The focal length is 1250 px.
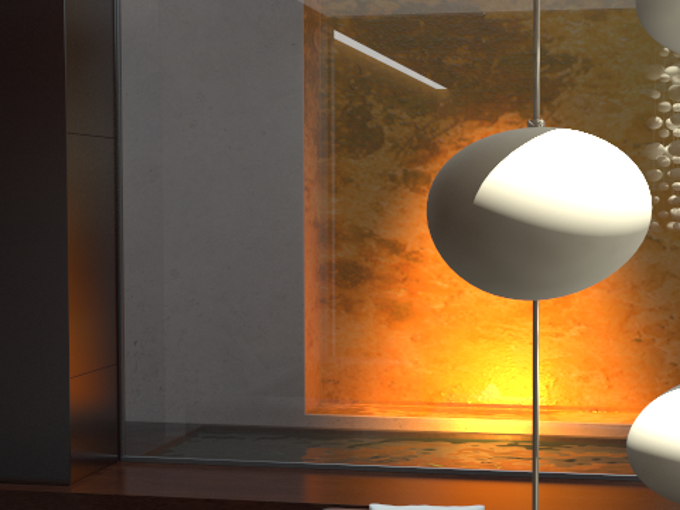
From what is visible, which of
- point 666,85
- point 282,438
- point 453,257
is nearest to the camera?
point 453,257

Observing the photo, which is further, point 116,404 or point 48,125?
point 116,404

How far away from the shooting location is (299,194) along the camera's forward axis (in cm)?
524

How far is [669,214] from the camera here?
486cm

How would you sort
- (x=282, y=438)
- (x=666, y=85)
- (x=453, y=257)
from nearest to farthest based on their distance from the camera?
(x=453, y=257)
(x=666, y=85)
(x=282, y=438)

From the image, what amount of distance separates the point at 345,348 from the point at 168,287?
2.65 feet

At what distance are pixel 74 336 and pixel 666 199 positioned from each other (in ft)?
7.88

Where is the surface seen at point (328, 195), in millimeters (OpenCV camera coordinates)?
(-45, -246, 5205)

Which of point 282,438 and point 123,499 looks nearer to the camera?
point 123,499

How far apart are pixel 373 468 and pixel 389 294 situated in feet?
2.38

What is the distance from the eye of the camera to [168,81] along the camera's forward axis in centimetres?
536

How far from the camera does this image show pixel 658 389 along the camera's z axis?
16.1ft

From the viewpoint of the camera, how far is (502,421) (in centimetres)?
506

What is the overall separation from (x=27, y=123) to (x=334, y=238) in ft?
4.23

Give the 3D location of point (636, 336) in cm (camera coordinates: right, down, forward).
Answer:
(118, 33, 491)

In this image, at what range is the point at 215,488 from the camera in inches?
195

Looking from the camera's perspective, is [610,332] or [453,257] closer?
[453,257]

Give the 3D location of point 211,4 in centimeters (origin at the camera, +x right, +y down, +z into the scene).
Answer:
(-54, -105, 530)

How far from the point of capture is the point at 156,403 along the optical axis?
5435 millimetres

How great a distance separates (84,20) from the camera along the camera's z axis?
5.11m

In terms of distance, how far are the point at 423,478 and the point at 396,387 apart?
0.39 meters

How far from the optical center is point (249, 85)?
5268 mm

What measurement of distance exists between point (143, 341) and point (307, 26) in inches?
59.4
